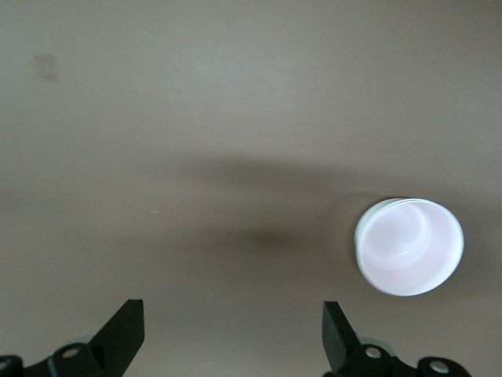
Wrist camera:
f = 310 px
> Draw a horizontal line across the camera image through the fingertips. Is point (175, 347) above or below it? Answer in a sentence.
Point (175, 347) appears below the fingertips in the camera image.
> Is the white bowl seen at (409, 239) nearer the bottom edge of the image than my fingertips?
No.
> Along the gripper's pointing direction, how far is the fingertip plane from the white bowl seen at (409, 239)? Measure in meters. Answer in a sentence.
Depth-wise, along the approach, the white bowl seen at (409, 239) lies in front of the fingers by 0.224 meters.
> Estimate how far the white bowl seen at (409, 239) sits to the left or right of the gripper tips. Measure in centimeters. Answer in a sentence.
The side-to-side move that centers the gripper on the white bowl seen at (409, 239) is 21.0 centimeters right.
